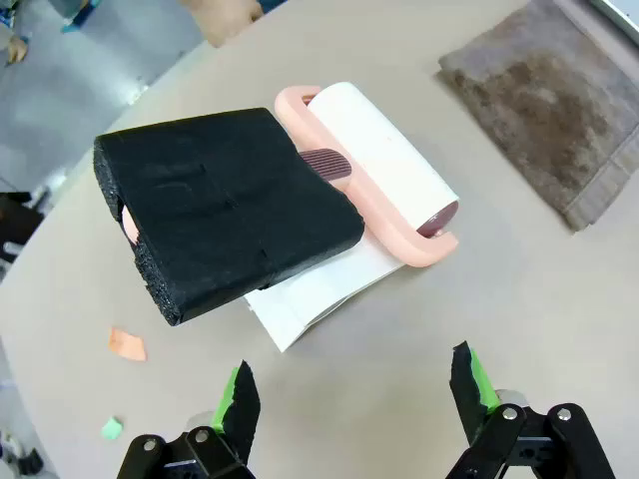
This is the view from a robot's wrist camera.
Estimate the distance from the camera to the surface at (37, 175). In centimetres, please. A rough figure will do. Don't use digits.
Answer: one hundred fifty-one centimetres
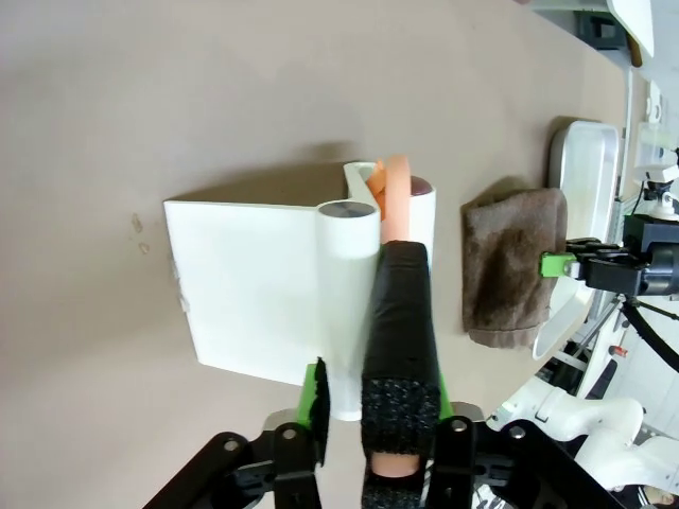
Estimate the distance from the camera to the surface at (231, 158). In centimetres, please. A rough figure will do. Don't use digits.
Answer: twenty centimetres
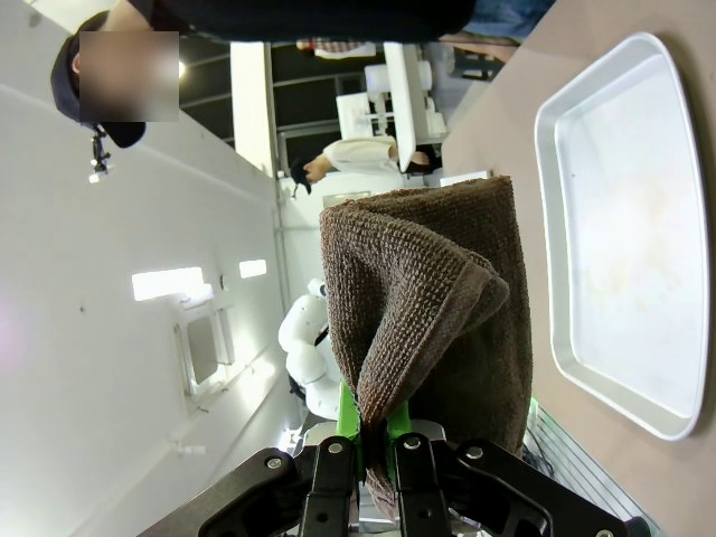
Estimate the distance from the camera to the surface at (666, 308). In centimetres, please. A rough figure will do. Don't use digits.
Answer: thirty centimetres
